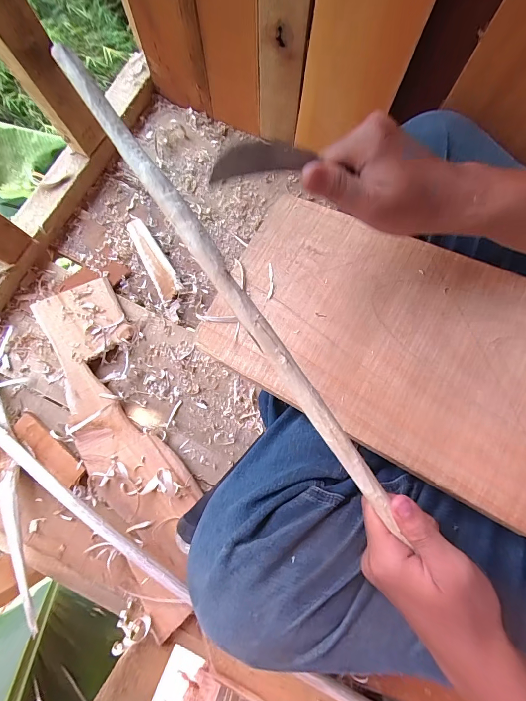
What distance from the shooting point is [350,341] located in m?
0.32

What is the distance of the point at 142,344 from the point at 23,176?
1240 mm

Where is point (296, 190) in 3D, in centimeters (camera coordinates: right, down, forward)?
(5.5, -26.0, 56.0)

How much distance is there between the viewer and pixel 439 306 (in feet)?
1.03

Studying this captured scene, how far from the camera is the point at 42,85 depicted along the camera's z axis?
419 millimetres

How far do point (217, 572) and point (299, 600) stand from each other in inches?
2.40

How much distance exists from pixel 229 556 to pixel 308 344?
0.599 feet

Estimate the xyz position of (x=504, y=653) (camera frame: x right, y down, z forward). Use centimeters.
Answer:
(14.6, 18.3, 21.0)

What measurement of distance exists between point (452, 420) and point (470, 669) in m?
0.16

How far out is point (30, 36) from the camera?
15.05 inches

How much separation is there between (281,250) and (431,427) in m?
0.22

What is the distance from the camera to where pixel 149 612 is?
428 mm

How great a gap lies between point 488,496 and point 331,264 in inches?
9.32

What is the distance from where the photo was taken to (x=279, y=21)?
381mm

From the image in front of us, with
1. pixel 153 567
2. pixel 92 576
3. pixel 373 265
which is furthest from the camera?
pixel 92 576

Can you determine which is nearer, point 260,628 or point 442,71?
point 260,628

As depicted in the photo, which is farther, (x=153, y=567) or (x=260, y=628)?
(x=153, y=567)

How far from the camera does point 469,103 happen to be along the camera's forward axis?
36.8 cm

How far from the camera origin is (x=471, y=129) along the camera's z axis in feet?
1.16

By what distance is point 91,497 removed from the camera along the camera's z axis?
465mm

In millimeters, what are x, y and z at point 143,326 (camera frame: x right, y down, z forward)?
(-177, -36, 513)

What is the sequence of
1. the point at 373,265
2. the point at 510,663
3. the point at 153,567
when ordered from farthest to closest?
the point at 153,567 → the point at 373,265 → the point at 510,663

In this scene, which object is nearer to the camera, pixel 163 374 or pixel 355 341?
pixel 355 341
